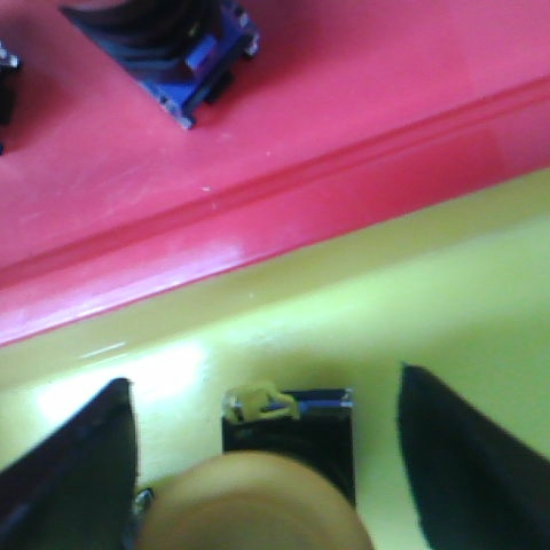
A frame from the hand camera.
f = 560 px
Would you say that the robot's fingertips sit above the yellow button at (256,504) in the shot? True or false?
True.
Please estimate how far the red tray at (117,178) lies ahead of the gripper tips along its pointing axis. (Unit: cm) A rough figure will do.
6
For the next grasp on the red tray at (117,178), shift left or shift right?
left
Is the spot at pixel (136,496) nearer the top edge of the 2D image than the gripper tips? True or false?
False.
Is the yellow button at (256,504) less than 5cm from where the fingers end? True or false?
True.
